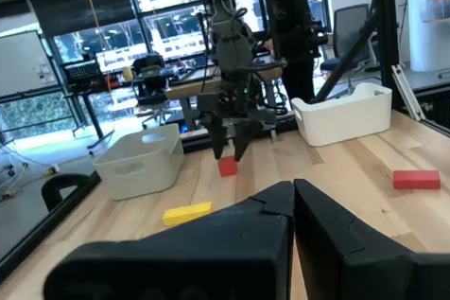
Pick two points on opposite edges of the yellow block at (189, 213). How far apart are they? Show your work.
Actual size ≈ 7.6 cm
Endpoints: (163, 219), (211, 209)
Size in the image = sqrt((211 - 163)^2 + (219 - 209)^2) = 49 px
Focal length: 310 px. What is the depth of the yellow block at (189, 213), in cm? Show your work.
Depth = focal length * actual size / size in the image = 310 * 7.6 / 49 = 48.1 cm
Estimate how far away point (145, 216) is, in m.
0.508
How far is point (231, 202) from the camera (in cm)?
49.3
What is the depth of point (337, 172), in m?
0.518
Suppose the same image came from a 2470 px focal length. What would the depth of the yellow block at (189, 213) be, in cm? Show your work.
Depth = focal length * actual size / size in the image = 2470 * 7.6 / 49 = 383.1 cm
